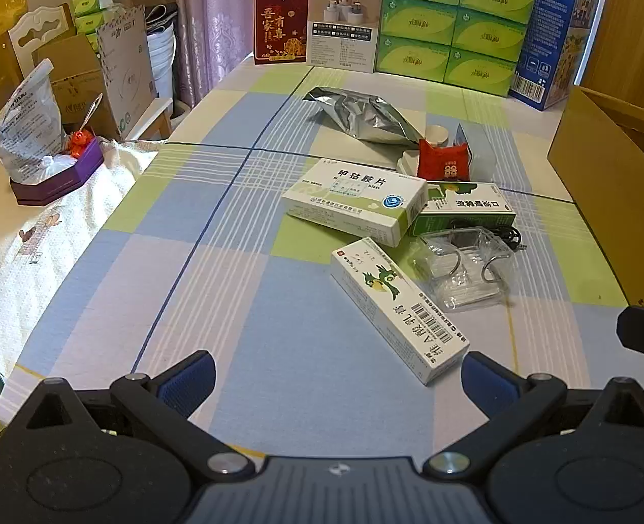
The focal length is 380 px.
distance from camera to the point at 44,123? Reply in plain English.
Maybe 83.1 centimeters.
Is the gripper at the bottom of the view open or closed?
Open
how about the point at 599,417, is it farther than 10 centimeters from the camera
No.
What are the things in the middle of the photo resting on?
They are on a table covered with a checked cloth in blue, green and pale tones.
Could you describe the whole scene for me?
A black two-fingered gripper faces a table covered with a checked cloth. Small cartons, a clear plastic package, a silver pouch and a red packet sit near the middle, with stacked green boxes and other packaging at the back. Cardboard boxes stand on both sides, and a light purple curtain hangs in the background.
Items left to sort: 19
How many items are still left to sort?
19 items
